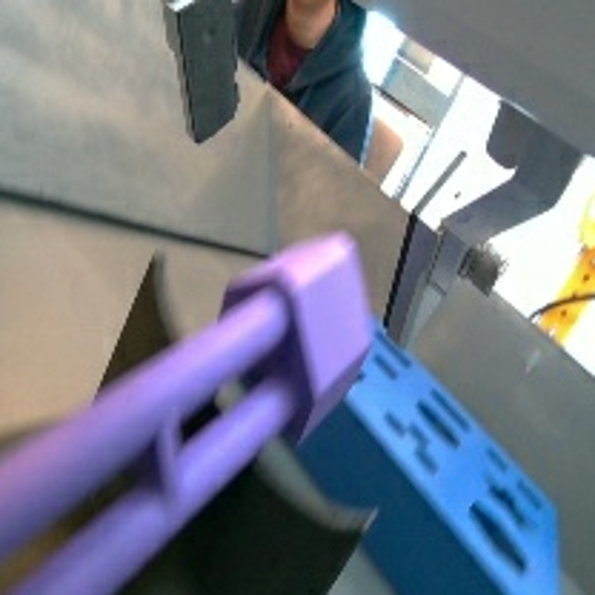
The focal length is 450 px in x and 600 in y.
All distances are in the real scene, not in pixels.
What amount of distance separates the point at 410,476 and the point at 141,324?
0.173 metres

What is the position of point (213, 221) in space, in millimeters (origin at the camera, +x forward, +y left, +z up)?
(511, 98, 66)

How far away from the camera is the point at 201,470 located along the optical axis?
140 mm

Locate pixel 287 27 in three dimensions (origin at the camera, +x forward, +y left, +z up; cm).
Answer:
(107.0, 2.5, 49.1)

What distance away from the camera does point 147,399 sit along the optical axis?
12.2 cm

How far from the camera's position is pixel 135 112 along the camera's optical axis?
42.1 centimetres

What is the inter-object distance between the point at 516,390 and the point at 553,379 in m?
0.040

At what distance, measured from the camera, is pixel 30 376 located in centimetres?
20.9

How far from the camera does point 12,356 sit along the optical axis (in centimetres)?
21.0

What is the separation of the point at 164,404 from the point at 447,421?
32.9 centimetres

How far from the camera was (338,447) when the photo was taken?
0.963 ft

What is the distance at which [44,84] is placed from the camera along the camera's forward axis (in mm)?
335

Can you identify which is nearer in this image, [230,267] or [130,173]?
[130,173]

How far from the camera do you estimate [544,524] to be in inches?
14.59

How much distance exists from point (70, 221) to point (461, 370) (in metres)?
0.443

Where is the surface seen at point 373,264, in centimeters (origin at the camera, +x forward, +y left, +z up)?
(59.9, -10.0, 3.3)

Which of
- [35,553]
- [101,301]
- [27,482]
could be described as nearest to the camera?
[27,482]

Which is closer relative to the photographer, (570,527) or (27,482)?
(27,482)

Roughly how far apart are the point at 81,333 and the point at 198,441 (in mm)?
146

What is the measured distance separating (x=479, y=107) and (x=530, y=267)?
138.3cm

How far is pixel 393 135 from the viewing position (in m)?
1.275

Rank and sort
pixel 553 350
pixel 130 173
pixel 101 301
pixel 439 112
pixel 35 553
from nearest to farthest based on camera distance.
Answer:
pixel 35 553 < pixel 101 301 < pixel 130 173 < pixel 553 350 < pixel 439 112

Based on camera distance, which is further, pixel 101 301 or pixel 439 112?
pixel 439 112
